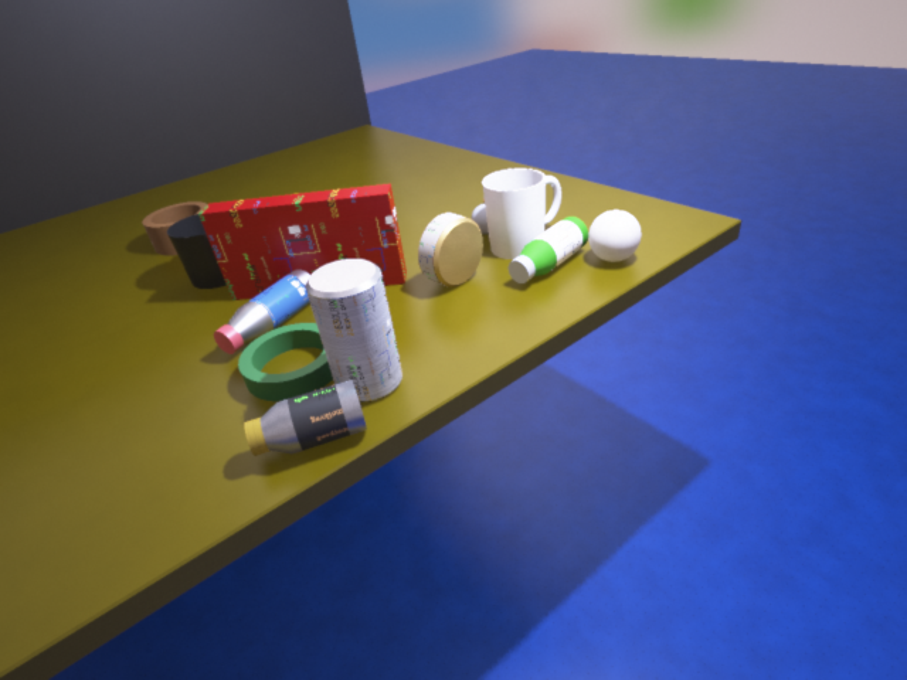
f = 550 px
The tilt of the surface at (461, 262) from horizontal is 90°.
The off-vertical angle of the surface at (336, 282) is 90°.
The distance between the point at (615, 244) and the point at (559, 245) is 7 cm.
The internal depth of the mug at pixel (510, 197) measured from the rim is 9 cm.
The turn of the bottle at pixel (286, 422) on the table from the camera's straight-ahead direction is 75°.
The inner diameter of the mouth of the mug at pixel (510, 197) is 8 cm.
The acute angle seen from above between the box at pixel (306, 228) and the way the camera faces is 85°.
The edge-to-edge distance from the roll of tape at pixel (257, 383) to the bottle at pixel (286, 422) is 4 cm.
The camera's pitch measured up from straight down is 55°.
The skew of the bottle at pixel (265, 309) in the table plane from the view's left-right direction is 61°.
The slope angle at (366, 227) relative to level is 90°.
